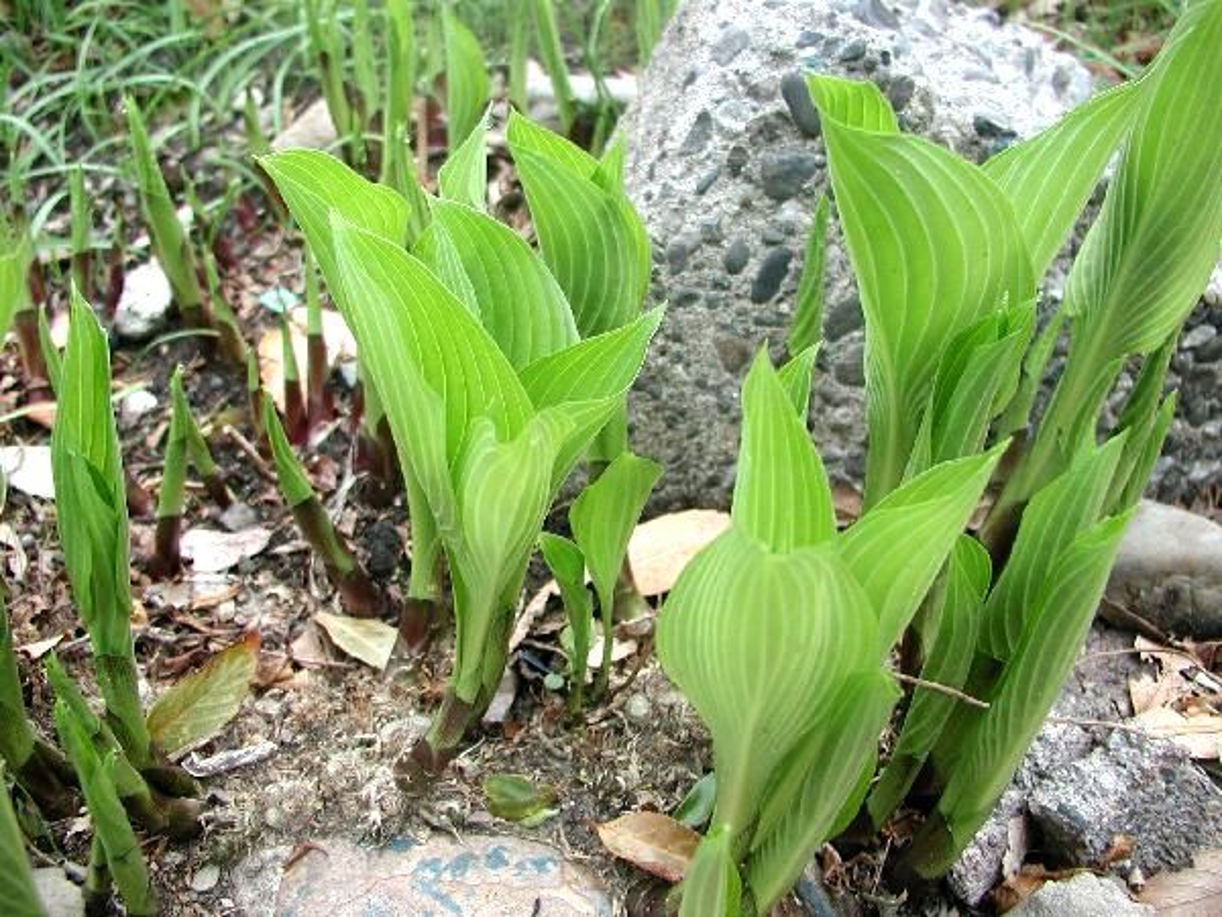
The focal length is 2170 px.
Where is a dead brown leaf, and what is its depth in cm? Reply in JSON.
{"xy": [650, 842], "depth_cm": 65.2}
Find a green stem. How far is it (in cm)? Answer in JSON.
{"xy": [1053, 437], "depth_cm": 69.2}
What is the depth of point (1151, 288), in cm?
65.0
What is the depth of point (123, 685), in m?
0.629
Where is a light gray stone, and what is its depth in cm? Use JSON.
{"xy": [143, 302], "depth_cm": 92.4}
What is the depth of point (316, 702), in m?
0.720
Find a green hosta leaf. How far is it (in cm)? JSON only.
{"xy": [911, 257], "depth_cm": 59.1}
